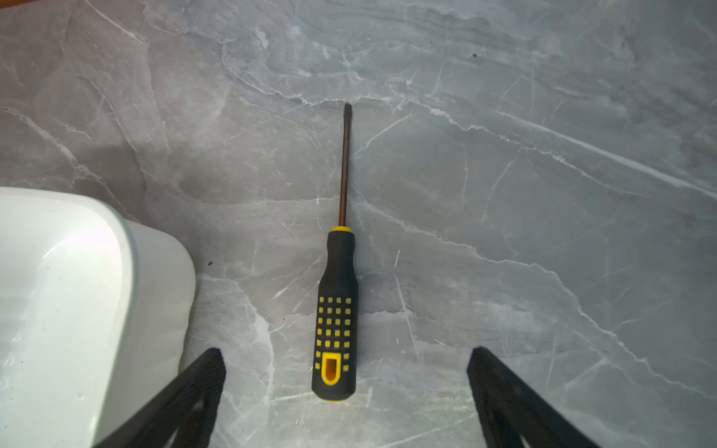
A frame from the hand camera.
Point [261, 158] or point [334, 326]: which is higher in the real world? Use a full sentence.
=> Of point [261, 158] and point [334, 326], point [334, 326] is higher.
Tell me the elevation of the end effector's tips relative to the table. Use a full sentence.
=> To bring its tips level with the table, the hand must descend 3.0in.
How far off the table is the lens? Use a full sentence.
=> The camera is 7.1in above the table.
